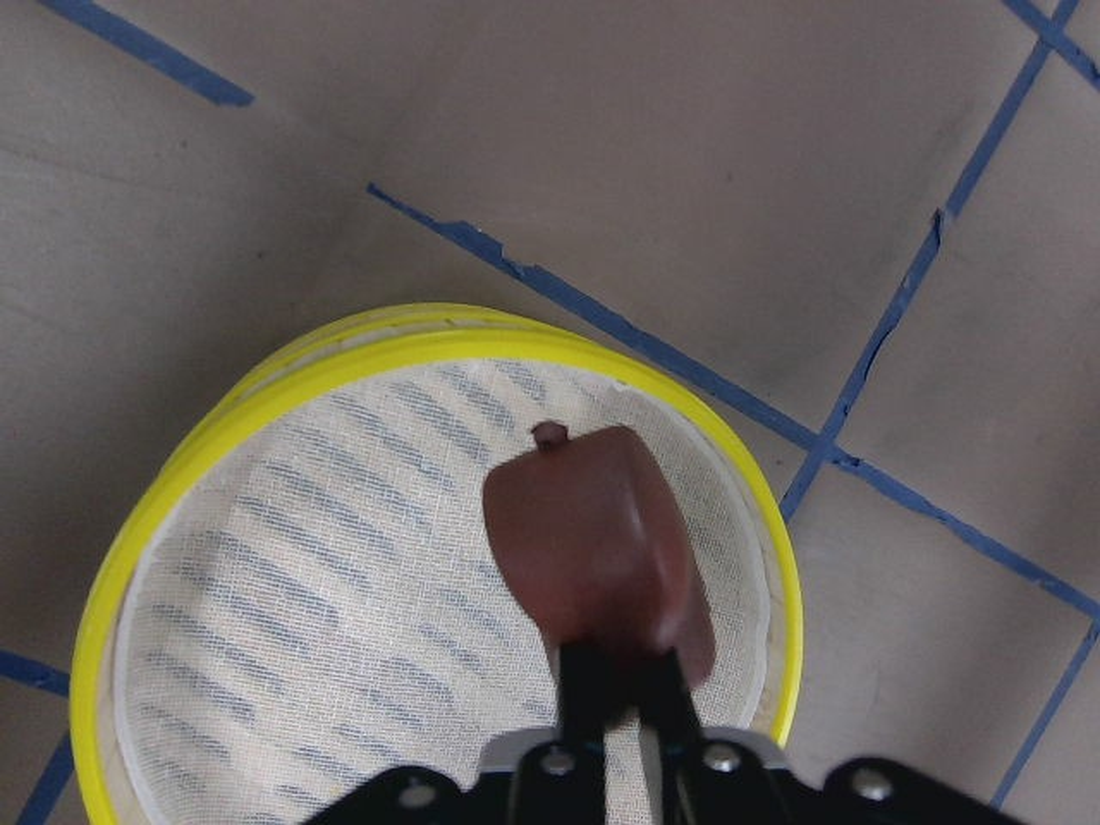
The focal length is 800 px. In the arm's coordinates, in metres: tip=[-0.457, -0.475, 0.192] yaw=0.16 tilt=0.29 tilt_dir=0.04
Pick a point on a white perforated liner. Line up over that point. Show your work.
White perforated liner: at (322, 628)
Where the gripper would land: (496, 538)
Error right in the picture ≈ -0.059 m
Error up in the picture ≈ -0.024 m
Picture right, in the arm's axes = (cos(yaw), sin(yaw)) = (cos(0.16), sin(0.16)) = (0.987, 0.159)
Picture up, in the arm's axes = (-sin(yaw), cos(yaw)) = (-0.159, 0.987)
Move = error right × picture right + error up × picture up = -0.059 × (0.987, 0.159) + (-0.024) × (-0.159, 0.987) = (-0.054, -0.033) m
Goal = tip + move = (-0.457, -0.475) + (-0.054, -0.033) = (-0.511, -0.508) m
Distance to move = √((-0.054)² + (-0.033)²) = 0.063 m
Lined up before the move (within 0.02 m)? 0.063 ≥ 0.02, so no
